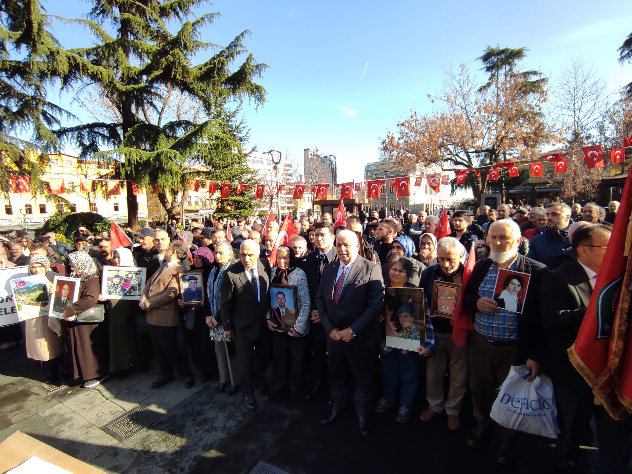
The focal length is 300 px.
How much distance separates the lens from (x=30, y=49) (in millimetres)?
11430

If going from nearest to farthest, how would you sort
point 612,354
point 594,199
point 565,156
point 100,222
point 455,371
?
point 612,354
point 455,371
point 100,222
point 565,156
point 594,199

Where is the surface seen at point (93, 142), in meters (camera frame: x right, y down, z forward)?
(-10.97, -4.67, 14.95)

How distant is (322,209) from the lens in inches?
749

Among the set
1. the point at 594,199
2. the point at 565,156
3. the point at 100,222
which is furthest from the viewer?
the point at 594,199

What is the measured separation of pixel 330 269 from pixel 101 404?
11.0ft

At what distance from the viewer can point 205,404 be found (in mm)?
3682

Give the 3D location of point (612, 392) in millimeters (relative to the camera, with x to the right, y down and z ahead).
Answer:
(1385, 725, 1421)

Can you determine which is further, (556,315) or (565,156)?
(565,156)

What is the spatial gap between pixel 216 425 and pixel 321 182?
47.2m

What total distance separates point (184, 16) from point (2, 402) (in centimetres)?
1874

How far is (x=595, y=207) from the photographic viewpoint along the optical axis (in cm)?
511

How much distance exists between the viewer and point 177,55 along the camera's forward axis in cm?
1426

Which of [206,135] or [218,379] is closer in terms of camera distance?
[218,379]

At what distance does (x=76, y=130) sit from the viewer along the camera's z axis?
571 inches

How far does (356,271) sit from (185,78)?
51.8 ft

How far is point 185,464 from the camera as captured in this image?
2787 millimetres

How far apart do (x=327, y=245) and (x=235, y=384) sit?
2182mm

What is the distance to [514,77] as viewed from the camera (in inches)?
813

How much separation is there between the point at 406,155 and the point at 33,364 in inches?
897

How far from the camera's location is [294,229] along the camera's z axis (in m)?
7.10

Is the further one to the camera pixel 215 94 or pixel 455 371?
pixel 215 94

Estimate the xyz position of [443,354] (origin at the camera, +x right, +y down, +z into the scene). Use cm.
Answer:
(129, 119, 308)
